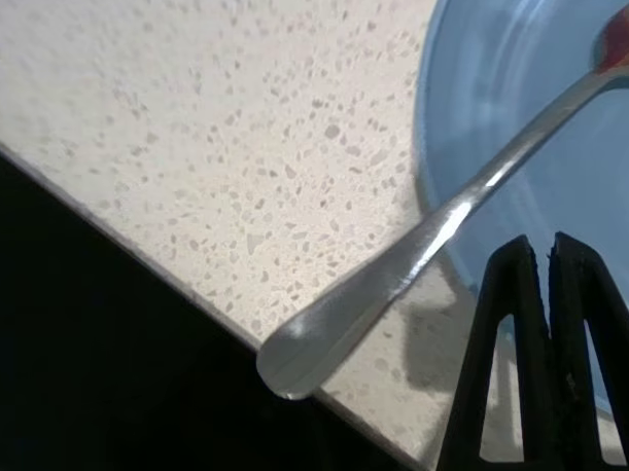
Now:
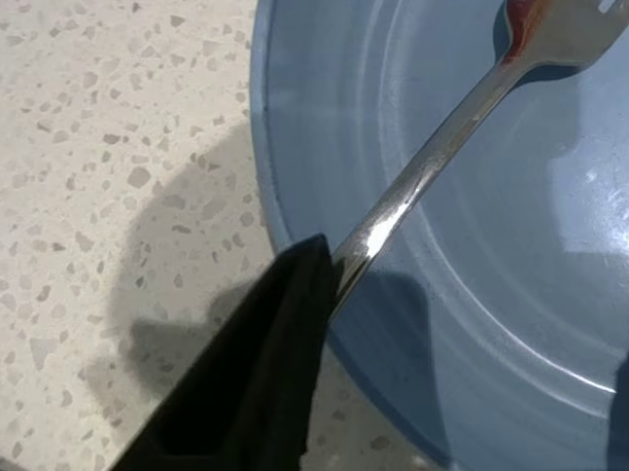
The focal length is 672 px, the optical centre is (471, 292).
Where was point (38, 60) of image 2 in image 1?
[277, 46]
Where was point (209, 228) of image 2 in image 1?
[374, 171]
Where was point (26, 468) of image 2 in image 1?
[233, 320]
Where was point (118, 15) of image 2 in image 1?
[333, 21]
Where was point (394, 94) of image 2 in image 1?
[516, 89]
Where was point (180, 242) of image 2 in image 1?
[353, 180]
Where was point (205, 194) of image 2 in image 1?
[374, 149]
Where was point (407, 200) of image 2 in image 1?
[514, 164]
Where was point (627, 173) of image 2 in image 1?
out of view
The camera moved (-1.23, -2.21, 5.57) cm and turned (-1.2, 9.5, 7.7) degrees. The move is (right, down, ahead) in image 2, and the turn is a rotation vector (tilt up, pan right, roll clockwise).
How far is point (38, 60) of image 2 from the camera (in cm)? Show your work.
Match in image 1: (277, 46)
Lens distortion: small
Without the rotation = (277, 46) rotated by (1.2, -9.5, -7.7) degrees = (111, 50)
Disparity in x = 111 − 38 = 73 px
Pixels from centre = 111 − 471 = -360 px
Depth = (focal length × move right − pixels from centre × move ahead) ÷ disparity = (672 × (-1.23) − (-360) × 5.57) ÷ 73 = (-826.56 − (-2005.2)) ÷ 73 = 1178.64 ÷ 73 = 16.1 cm
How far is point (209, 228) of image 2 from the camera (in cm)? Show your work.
Match in image 1: (374, 171)
Lens distortion: small
Without the rotation = (374, 171) rotated by (1.2, -9.5, -7.7) degrees = (239, 174)
Disparity in y = 174 − 228 = -54 px
Pixels from centre = 174 − 292 = -118 px
Depth = (focal length × move down − pixels from centre × move ahead) ÷ disparity = (672 × (-2.21) − (-118) × 5.57) ÷ (-54) = (-1485.12 − (-657.26)) ÷ (-54) = -827.86 ÷ (-54) = 15.3 cm
